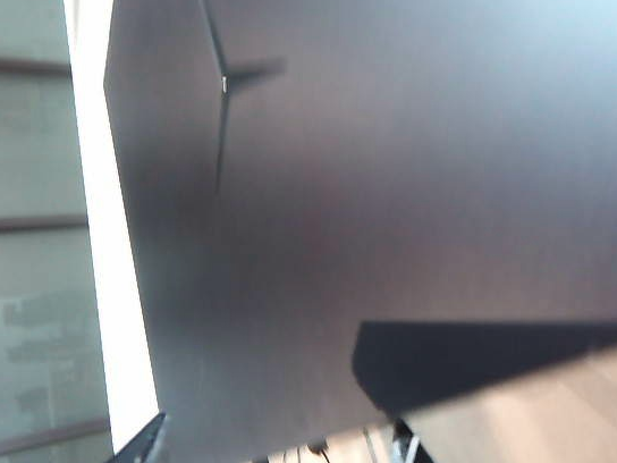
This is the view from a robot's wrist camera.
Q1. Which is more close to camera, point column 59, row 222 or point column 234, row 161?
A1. point column 234, row 161

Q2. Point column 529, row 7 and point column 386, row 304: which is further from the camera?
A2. Point column 386, row 304 is the more distant one.

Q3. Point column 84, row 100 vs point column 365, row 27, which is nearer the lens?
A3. Going with point column 365, row 27.

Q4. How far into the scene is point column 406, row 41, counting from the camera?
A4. Its depth is about 8.6 centimeters.

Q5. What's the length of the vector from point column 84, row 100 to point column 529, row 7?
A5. roughly 78.3 centimeters

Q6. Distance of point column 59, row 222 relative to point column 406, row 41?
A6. Somewhere around 255.4 centimeters.

